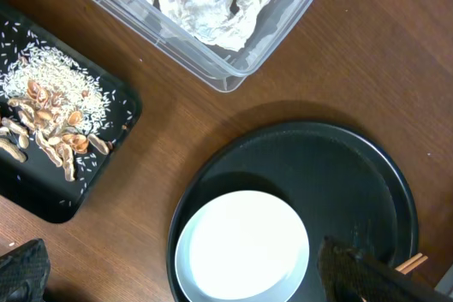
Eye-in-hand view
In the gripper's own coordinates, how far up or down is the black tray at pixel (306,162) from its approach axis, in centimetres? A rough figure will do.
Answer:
11cm down
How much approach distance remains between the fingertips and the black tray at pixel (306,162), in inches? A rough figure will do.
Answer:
11in
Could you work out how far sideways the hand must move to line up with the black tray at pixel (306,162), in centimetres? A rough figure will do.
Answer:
17cm right
